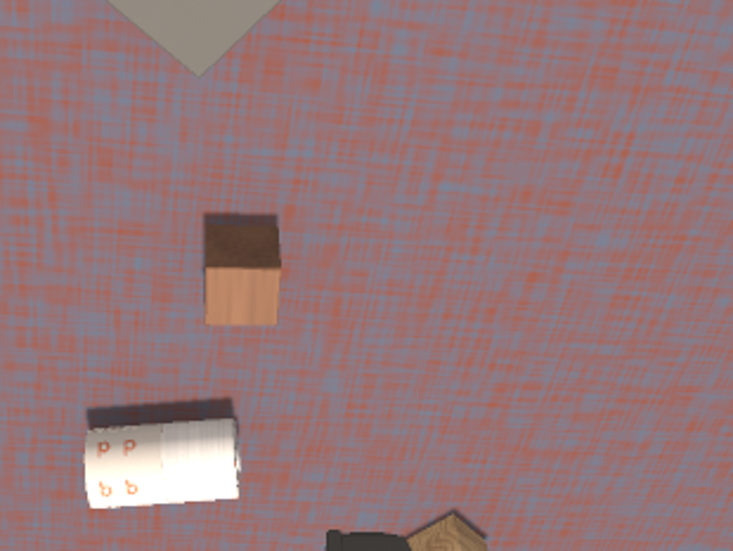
Question: Distance of the block at pixel (242, 275) from the lens, in cm? Just the number.
Answer: 39.2

Question: Compute the depth of the spot at pixel (29, 549) in camera coordinates. (in cm) Just the number.
Answer: 51.2

Question: Depth of the spot at pixel (540, 336) from the viewer, in cm? Just the number.
Answer: 46.2

Question: How much distance separates the camera from the spot at pixel (672, 469), in cm? Just the number.
Answer: 52.2

Question: The spot at pixel (672, 235) — depth, in cm? Just the number.
Answer: 43.6

Question: how far away is the block at pixel (242, 275) from the spot at pixel (672, 469)
(in cm) Just the number.
Answer: 24.2

Question: Range to the spot at pixel (235, 147), in cm? Just the number.
Answer: 39.0

Question: Measure the straight-line distance from the spot at pixel (672, 235) to the spot at pixel (235, 147). (in cm) Just the number.
Answer: 17.2

